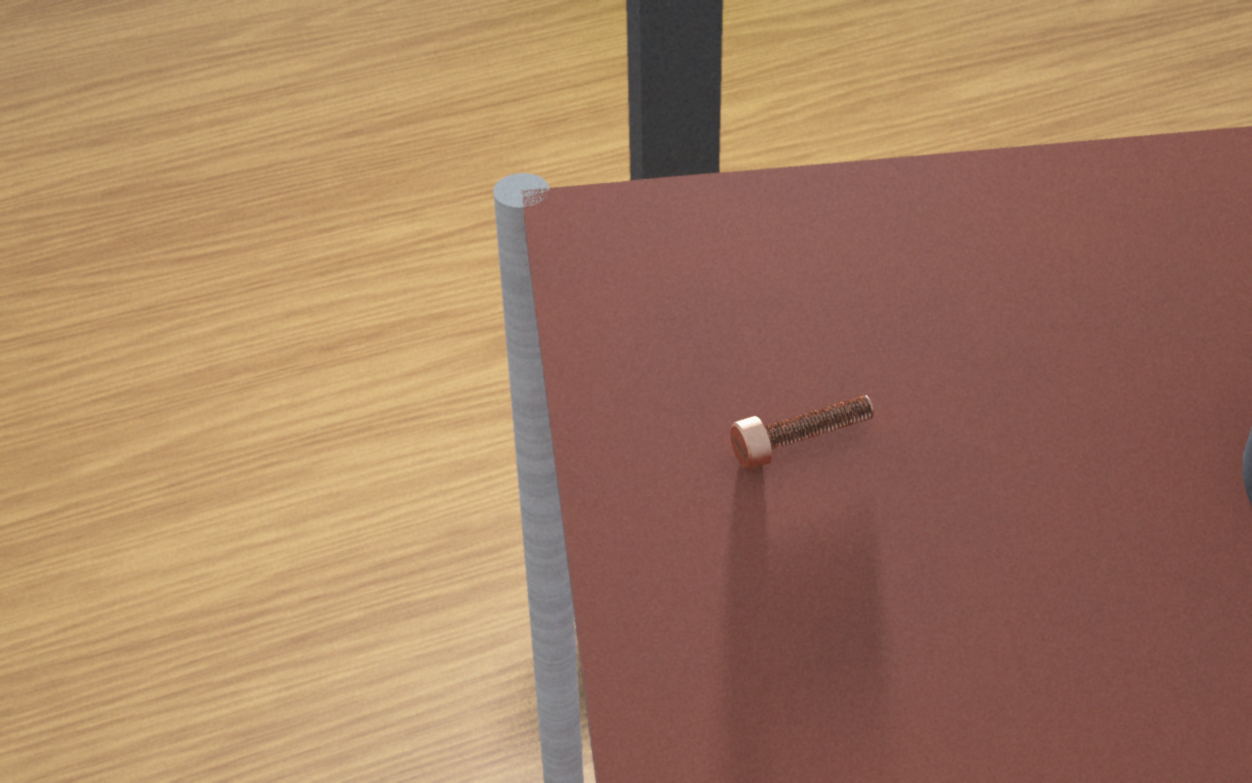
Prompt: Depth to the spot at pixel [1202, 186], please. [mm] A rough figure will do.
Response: 416 mm.

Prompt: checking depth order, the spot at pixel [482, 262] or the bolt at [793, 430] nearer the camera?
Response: The bolt at [793, 430].

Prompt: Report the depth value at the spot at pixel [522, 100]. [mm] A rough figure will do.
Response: 2857 mm.

